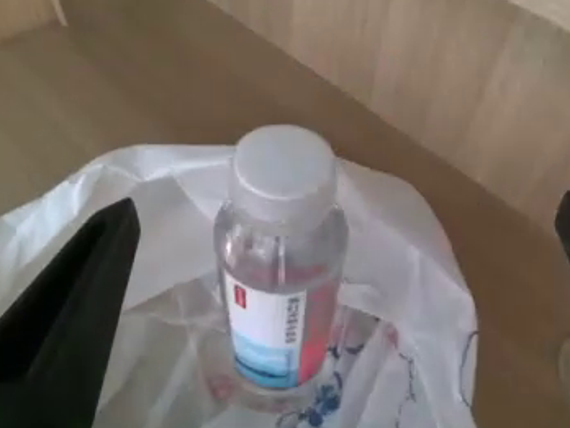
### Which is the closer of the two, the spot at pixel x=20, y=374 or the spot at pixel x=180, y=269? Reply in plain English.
The nearer one is the spot at pixel x=20, y=374.

